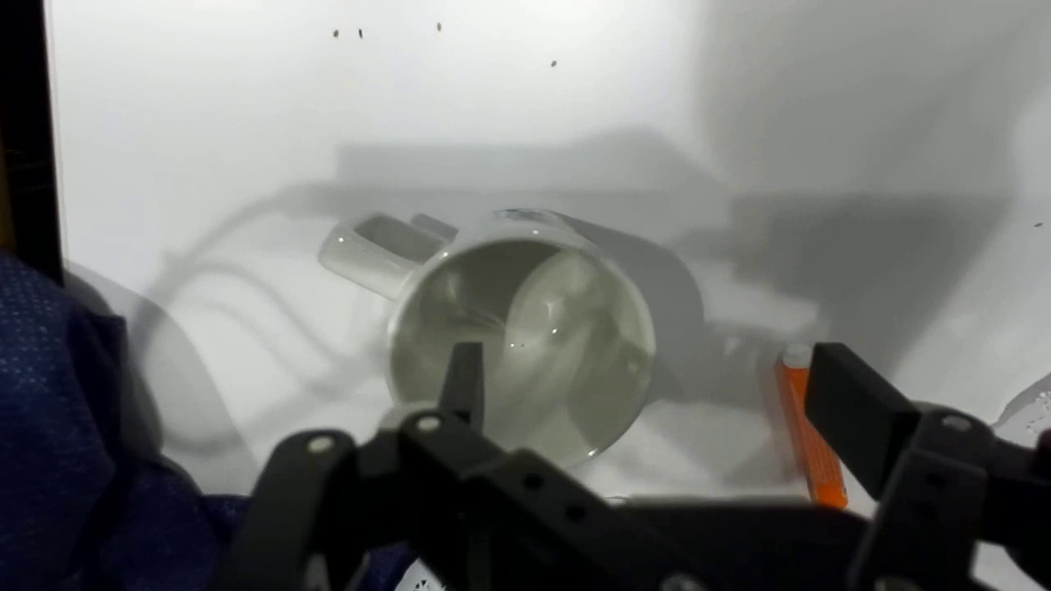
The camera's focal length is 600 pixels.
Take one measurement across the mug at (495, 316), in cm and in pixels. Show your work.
Real span ≈ 12.2 cm
Edge pixels: (325, 242), (648, 383)
Apparent span = sqrt((648 - 325)^2 + (383 - 242)^2) = 352 px
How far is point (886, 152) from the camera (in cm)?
27.9
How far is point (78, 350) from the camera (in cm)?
25.4
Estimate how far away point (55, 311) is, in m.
0.25
